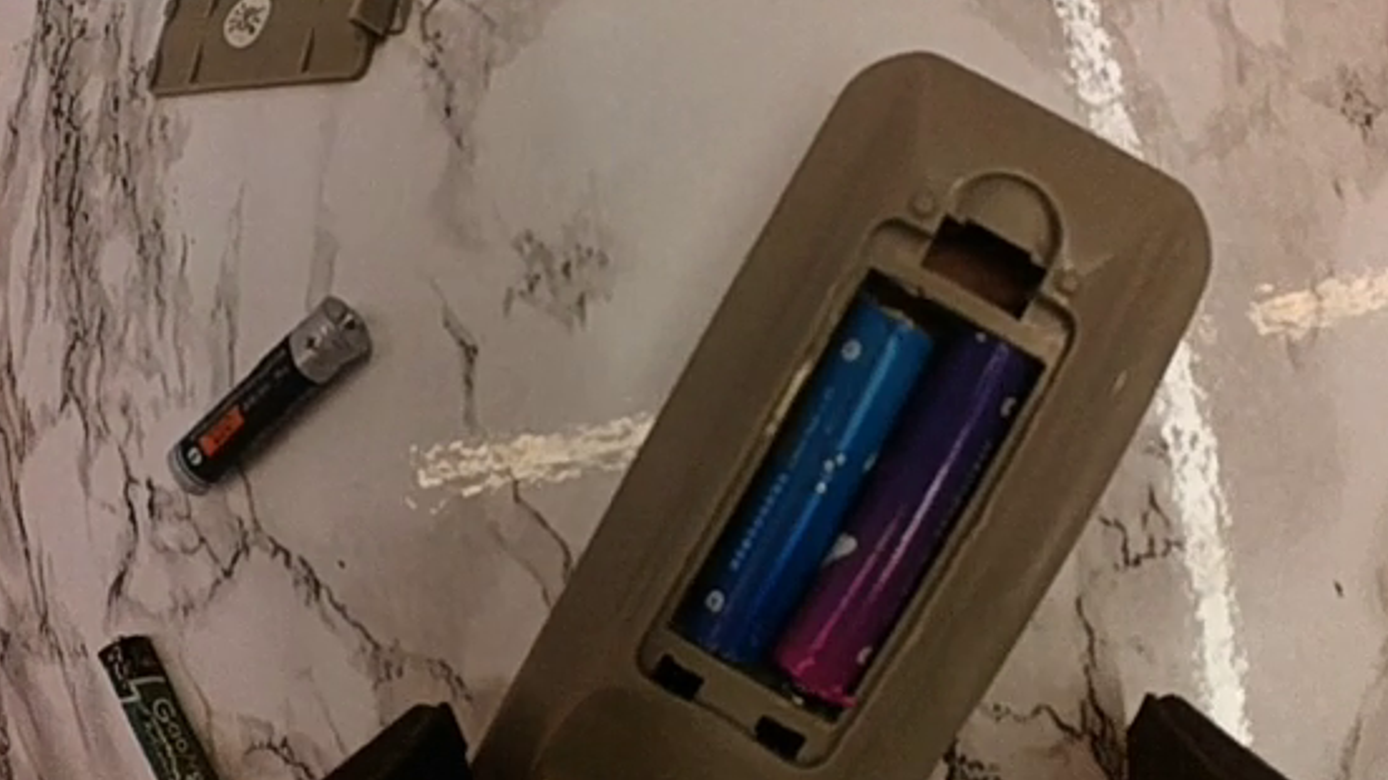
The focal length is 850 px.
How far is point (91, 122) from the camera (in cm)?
13.3
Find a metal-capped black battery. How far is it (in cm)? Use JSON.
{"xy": [270, 396], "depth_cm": 11.0}
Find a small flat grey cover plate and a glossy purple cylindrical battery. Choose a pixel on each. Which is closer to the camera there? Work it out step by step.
Small flat grey cover plate: pixel (270, 23), depth ≈ 12.7 cm
Glossy purple cylindrical battery: pixel (911, 514), depth ≈ 8.7 cm
Depths: 8.7 < 12.7
Closer to the camera: glossy purple cylindrical battery
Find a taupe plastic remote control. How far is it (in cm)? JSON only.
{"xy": [1024, 225], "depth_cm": 9.0}
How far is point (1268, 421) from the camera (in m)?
0.103
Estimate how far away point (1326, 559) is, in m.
0.099
